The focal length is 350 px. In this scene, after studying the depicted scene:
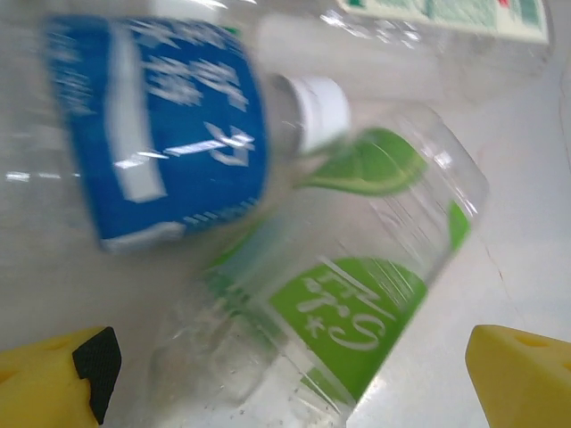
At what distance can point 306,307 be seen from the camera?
8.8cm

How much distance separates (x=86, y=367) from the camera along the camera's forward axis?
0.081 meters

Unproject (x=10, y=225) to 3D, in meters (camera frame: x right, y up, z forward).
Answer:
(-0.089, -0.004, 0.113)

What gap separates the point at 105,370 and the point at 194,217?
1.78 inches

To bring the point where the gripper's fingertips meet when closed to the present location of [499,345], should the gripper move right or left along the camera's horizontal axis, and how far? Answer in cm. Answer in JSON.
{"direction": "right", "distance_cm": 4.8}

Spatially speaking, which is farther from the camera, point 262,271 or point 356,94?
point 356,94

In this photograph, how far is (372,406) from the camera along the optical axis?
0.151m

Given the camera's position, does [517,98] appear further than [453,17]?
Yes

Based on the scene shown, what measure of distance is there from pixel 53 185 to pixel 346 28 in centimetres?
11.5

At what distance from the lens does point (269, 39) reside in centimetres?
17.1

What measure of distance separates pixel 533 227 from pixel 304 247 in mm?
207

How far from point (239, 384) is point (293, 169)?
0.098 m

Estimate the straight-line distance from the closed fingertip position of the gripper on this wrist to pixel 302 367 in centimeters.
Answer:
0.8

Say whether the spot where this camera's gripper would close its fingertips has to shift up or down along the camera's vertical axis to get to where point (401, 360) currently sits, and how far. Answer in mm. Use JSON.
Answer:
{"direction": "down", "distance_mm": 34}

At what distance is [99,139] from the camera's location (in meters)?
0.073

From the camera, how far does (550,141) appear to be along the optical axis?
26.2cm

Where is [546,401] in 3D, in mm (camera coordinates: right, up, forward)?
(50, -36, 67)

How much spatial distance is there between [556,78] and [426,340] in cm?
25.8

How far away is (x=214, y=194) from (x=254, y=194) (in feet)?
0.043

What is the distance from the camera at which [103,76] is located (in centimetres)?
7.5

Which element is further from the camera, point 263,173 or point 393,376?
point 393,376

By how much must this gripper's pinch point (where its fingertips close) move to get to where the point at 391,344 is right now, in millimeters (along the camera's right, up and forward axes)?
(28, -2, 3)

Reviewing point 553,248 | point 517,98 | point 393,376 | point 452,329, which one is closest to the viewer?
point 393,376

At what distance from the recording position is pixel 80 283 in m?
0.117

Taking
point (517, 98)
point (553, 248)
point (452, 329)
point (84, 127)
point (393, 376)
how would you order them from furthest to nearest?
point (517, 98)
point (553, 248)
point (452, 329)
point (393, 376)
point (84, 127)

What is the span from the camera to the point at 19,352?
7.6 cm

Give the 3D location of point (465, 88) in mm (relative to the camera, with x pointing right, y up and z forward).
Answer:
(119, 83, 230)
